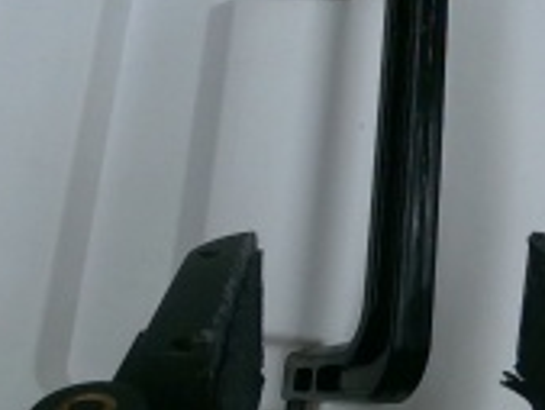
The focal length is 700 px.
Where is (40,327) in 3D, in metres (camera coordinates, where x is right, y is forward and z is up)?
(-0.049, 0.151, -0.026)

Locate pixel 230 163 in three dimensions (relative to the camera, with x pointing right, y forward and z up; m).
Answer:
(-0.009, 0.159, 0.009)

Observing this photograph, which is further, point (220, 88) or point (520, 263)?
point (220, 88)

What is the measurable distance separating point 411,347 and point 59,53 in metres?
0.115

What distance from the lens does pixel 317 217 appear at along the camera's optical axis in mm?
150

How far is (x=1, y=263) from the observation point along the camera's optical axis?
156 mm

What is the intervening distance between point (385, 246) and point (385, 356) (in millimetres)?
17

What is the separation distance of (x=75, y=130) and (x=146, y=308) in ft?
0.147

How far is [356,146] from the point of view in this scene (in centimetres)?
15.4

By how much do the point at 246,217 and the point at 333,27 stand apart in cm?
5.0

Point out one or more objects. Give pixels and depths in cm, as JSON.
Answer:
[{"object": "black handle", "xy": [407, 159], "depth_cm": 11.0}]

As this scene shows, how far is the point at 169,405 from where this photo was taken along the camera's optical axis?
0.072m

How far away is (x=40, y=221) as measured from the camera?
159 mm

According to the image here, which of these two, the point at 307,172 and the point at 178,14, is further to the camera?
the point at 178,14

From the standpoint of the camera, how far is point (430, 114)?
0.364ft

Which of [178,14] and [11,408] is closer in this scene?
[11,408]

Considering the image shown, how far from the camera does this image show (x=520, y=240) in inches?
5.60

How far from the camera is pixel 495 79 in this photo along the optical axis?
0.511 feet
